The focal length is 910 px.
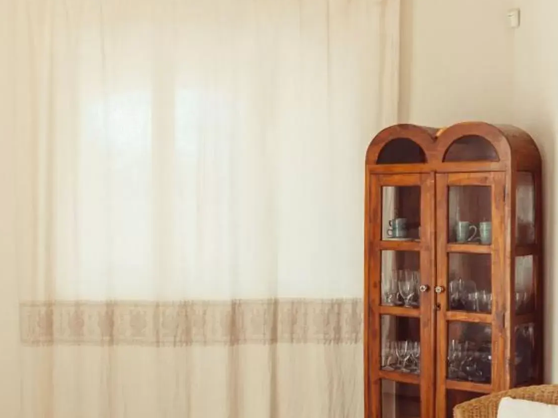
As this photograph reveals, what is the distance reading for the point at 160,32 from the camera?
4561 mm

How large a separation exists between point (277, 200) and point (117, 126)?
88cm

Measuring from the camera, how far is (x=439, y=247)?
420 cm

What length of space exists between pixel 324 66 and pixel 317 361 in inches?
58.3

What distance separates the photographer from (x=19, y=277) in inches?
179

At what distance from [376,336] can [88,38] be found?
80.3 inches

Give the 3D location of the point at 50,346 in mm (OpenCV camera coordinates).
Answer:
(-1152, 691, 4533)

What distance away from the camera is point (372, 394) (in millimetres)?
4401

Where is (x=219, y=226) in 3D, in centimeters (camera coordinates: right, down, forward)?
(-30, 9, 457)

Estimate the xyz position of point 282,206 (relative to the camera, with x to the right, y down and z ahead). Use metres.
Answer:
(0.01, -0.01, 4.59)

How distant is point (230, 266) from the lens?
457 centimetres

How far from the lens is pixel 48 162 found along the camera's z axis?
14.8ft

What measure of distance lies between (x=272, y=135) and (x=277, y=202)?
0.34 metres

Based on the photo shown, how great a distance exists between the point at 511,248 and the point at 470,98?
1.04 m

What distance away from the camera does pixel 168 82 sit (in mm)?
4571

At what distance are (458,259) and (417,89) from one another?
0.94 m

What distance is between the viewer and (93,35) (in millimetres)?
4528

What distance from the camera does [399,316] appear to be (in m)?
4.39
